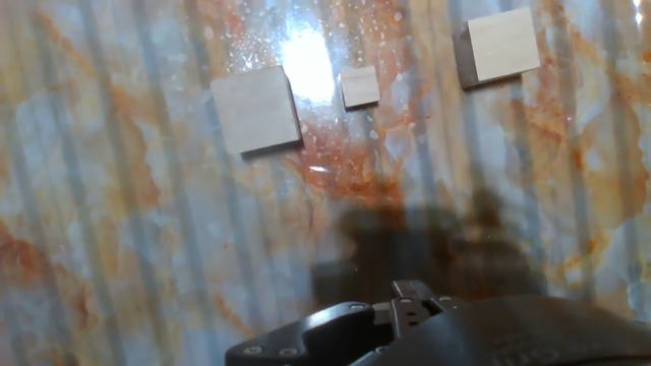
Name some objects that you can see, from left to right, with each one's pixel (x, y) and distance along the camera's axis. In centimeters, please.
1. white square block: [255, 109], 35.4 cm
2. white square block: [360, 86], 38.5 cm
3. white square block: [488, 49], 36.5 cm

